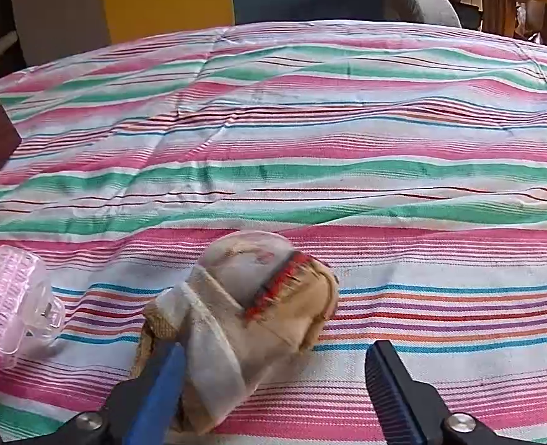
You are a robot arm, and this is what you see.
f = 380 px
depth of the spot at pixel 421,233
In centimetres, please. It's roughly 19.4 cm from the lens.
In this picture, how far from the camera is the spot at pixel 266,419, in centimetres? Depth: 13.9 cm.
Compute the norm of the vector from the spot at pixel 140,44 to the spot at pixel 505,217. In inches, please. My estimate is 17.6 in.
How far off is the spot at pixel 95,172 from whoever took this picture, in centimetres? Depth: 26.6 cm.
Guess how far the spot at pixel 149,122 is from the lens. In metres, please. Around 0.301 m.
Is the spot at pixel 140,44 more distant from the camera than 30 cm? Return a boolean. true
